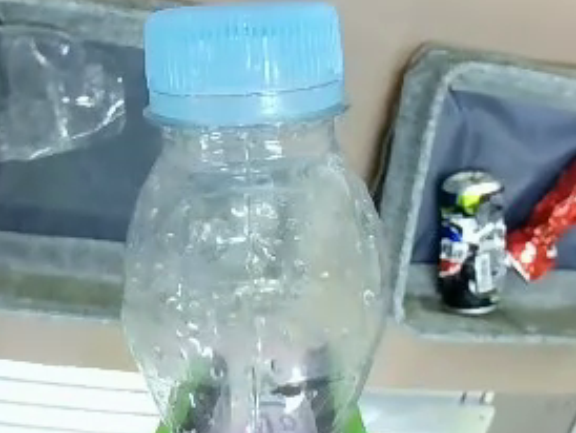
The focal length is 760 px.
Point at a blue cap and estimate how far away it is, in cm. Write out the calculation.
Position in the image: (247, 64)
Edge pixels: (145, 70), (342, 58)
Size in the image = √((342 − 145)² + (70 − 58)²) = 197 px
Real size ≈ 2.9 cm
Distance = focal length × real size / size in the image = 760 × 2.9 / 197 = 11.2 cm
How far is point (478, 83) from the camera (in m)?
0.575
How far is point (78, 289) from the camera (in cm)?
57.9
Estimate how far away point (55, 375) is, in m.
0.794
